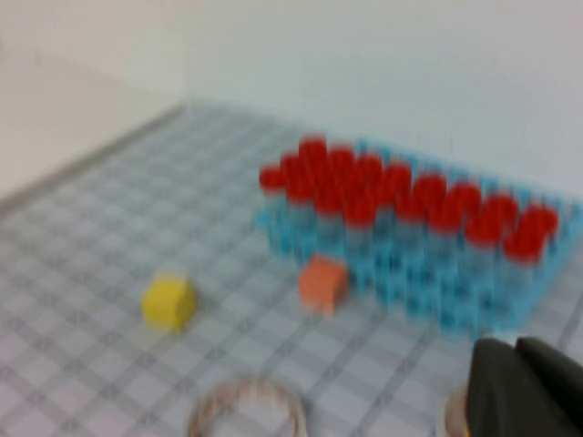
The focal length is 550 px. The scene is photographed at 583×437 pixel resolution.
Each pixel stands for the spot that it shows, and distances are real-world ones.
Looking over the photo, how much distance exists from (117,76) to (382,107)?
1.849 ft

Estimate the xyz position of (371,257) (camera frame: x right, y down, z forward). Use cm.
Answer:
(7.6, 2.7, 48.1)

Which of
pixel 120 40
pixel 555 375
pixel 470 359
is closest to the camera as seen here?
pixel 555 375

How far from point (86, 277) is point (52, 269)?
4.4 centimetres

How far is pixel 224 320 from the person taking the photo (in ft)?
1.62

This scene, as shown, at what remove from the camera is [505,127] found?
0.60m

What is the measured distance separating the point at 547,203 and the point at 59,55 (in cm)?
99.9

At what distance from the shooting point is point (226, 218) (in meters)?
0.62

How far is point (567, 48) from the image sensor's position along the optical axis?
516 mm

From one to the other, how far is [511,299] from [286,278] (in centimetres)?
20.1

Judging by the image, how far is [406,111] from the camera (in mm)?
674

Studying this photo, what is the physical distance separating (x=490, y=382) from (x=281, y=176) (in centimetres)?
41.8

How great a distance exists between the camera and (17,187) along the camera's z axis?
73.6 centimetres

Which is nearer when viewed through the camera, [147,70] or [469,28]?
[469,28]

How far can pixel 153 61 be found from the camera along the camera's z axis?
955mm

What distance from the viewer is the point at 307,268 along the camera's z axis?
0.50 meters

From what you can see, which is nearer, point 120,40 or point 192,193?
point 192,193

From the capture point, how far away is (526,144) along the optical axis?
1.955ft

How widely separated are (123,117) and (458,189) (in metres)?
0.58

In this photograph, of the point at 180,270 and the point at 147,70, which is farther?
the point at 147,70

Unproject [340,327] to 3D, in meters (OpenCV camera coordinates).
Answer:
(0.048, 0.088, 0.477)

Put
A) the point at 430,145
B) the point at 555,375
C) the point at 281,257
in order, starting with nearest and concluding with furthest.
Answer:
the point at 555,375
the point at 281,257
the point at 430,145

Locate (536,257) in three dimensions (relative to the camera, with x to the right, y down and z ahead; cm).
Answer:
(18.3, 2.3, 40.3)
